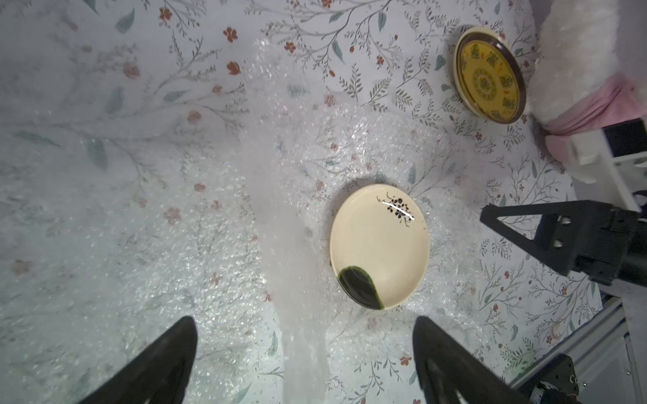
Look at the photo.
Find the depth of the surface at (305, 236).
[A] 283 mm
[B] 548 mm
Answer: A
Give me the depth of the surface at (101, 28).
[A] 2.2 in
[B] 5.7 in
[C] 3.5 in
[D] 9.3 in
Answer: D
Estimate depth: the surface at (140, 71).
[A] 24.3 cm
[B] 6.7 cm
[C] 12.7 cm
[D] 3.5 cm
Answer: A
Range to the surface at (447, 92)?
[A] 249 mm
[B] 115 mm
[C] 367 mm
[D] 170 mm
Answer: C
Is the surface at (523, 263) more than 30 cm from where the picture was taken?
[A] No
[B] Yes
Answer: B
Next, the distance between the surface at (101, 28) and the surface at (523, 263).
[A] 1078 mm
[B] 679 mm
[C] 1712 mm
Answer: B
